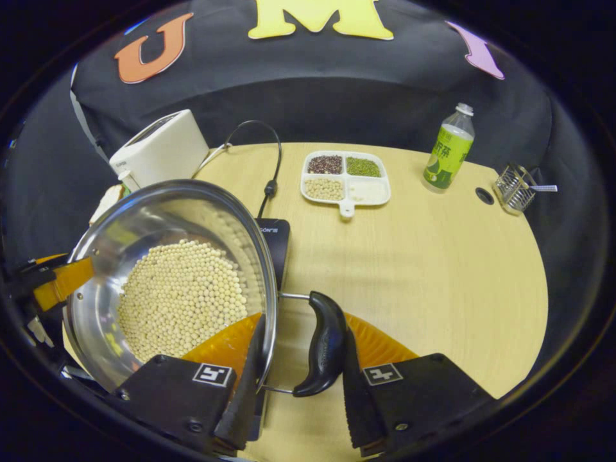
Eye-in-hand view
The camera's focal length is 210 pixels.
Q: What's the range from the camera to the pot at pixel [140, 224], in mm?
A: about 180 mm
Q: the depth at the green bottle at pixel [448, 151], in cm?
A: about 26.8 cm
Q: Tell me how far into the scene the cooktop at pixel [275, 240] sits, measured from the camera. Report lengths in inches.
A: about 9.2 in
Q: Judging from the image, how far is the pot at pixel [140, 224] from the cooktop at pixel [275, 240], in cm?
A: about 16.7 cm
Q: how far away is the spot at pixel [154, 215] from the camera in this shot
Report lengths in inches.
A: about 7.2 in
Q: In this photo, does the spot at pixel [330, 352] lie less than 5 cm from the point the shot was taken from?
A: nope
